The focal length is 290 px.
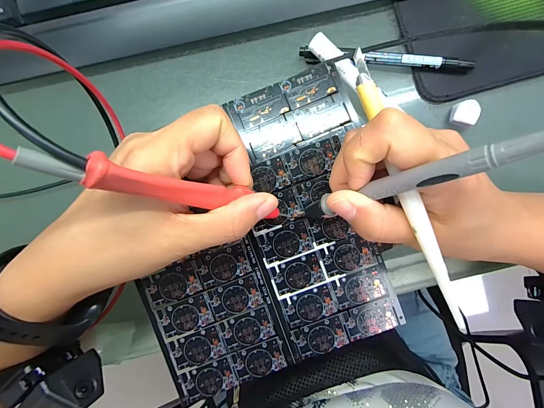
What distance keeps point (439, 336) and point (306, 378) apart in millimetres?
236

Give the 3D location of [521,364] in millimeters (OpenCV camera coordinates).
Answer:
(347, 224, 387)

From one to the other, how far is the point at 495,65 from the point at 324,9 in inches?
5.89

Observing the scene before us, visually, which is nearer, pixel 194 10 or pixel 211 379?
pixel 211 379

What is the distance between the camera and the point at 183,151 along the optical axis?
143 mm

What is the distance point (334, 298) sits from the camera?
20.4cm

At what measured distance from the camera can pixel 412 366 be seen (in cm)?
34.5

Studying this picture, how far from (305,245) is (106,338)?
19.6cm

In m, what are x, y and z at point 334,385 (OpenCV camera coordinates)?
(0.071, 0.203, 0.320)

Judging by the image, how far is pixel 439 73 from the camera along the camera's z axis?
23.1 cm

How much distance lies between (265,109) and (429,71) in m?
0.144

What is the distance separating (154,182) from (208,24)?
17.4 cm

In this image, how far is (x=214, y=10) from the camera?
22.9cm

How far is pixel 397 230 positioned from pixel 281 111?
0.119 meters

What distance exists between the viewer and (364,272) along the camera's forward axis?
203 mm

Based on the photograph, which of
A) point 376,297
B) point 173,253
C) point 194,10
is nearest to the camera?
point 173,253

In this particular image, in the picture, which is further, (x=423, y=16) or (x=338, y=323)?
(x=423, y=16)

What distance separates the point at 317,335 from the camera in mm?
205

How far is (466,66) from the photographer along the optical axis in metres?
0.224

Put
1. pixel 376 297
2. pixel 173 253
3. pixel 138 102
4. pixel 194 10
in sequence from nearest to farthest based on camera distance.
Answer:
pixel 173 253 → pixel 376 297 → pixel 194 10 → pixel 138 102

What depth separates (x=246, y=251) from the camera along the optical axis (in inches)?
8.07

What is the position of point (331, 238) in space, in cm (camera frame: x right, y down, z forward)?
(4.3, 2.5, 20.4)
